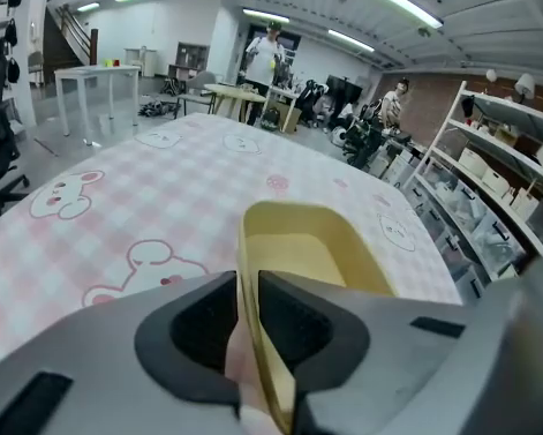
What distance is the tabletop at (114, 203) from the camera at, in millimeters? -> 147mm
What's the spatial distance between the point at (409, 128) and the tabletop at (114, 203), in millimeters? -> 4696mm
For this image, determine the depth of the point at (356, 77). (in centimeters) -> 440.6cm
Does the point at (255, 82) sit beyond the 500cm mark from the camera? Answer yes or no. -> no
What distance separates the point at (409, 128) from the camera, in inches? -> 118.7in
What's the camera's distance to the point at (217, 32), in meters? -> 2.573m
